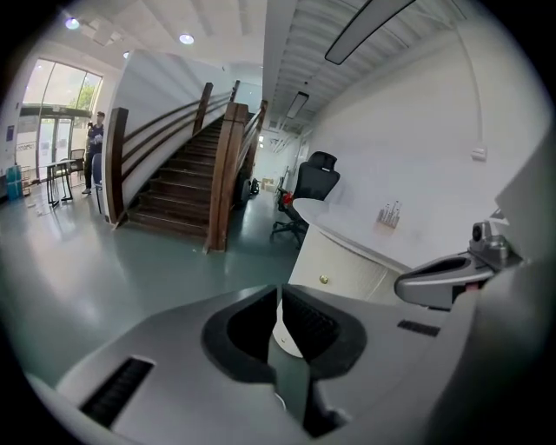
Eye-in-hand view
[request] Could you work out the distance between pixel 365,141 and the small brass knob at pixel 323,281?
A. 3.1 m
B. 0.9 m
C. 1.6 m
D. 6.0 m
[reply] C
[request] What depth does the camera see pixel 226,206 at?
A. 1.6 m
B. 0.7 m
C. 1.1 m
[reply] C
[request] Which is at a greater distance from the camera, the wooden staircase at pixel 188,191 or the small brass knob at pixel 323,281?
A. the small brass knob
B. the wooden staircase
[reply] B
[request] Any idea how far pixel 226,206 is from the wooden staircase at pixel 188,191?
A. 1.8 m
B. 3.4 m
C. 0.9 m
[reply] C
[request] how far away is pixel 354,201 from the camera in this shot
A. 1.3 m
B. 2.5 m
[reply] A
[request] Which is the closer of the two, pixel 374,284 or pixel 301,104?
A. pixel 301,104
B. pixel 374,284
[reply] B
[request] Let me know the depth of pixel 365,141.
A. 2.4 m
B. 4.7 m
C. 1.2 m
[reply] C
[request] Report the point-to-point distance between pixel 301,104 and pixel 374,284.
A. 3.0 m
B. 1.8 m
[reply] A
